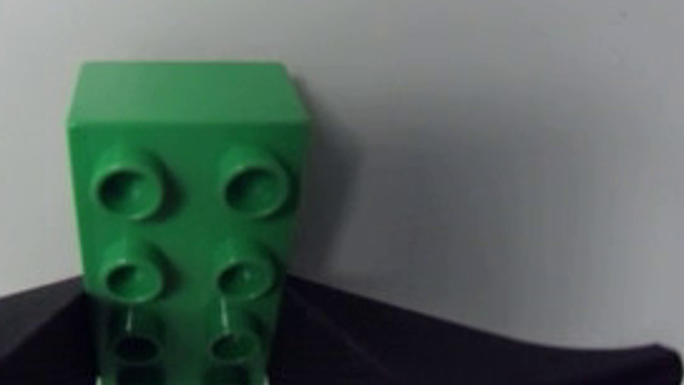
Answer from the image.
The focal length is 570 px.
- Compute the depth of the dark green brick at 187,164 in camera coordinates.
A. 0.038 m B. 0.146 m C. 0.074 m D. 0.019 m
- C
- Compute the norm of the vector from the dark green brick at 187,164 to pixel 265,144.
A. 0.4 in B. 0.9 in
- A
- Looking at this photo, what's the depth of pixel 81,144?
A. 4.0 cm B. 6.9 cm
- B
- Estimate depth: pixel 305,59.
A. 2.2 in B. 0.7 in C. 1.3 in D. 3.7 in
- D
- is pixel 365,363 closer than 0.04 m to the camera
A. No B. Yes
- A
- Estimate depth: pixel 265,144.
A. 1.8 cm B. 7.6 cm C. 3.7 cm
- B
